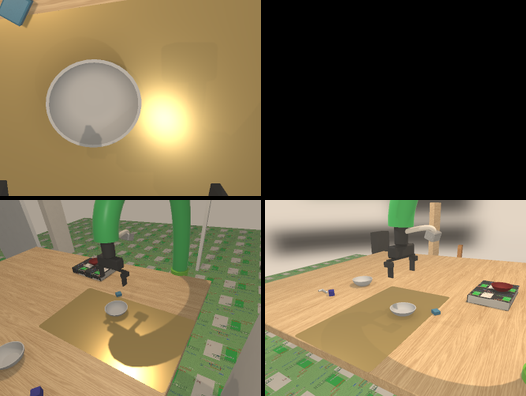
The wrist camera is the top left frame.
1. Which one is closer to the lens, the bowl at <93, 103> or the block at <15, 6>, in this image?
The block.
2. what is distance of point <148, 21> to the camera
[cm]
24.9 cm.
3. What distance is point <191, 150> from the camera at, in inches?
12.2 in.
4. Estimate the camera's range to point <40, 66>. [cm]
24.8 cm.
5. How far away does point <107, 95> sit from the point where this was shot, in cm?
26.6 cm.
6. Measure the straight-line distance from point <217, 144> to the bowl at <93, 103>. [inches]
5.7 in.
